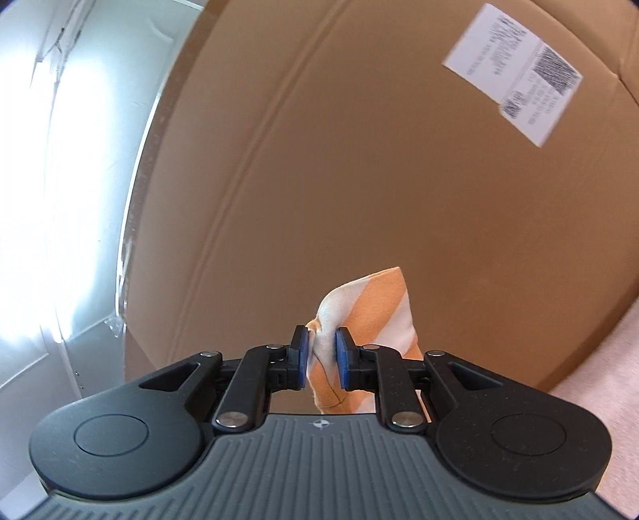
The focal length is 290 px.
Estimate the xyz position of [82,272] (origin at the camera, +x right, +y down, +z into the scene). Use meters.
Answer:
(-1.256, 0.061, 1.192)

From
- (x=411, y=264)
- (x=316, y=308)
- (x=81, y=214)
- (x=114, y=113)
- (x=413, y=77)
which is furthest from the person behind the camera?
(x=81, y=214)

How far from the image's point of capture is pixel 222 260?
284 mm

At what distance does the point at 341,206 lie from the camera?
0.225 metres

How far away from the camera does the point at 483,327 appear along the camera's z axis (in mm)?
217

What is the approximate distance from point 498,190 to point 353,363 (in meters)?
0.164

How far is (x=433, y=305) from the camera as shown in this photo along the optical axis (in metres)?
0.225

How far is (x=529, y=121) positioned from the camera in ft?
0.507

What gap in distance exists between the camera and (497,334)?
0.706 ft

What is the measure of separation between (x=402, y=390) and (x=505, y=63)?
21.6cm

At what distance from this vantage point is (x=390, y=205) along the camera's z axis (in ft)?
0.694

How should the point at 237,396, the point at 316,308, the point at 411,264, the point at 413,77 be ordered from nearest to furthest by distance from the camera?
the point at 237,396, the point at 413,77, the point at 411,264, the point at 316,308

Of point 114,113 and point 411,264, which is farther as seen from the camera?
point 114,113

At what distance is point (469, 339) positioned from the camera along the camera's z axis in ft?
0.737

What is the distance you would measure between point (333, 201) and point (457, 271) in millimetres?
108

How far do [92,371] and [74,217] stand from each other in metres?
0.875

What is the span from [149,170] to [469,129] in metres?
0.328

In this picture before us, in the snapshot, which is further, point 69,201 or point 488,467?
point 69,201

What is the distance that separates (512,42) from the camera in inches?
5.40

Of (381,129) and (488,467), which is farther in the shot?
(381,129)

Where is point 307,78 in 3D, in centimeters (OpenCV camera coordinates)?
(-1.2, -14.0, 20.1)

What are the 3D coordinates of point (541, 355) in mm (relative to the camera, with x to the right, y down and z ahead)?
(199, 87, 209)

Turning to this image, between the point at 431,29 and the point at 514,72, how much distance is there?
0.067 m
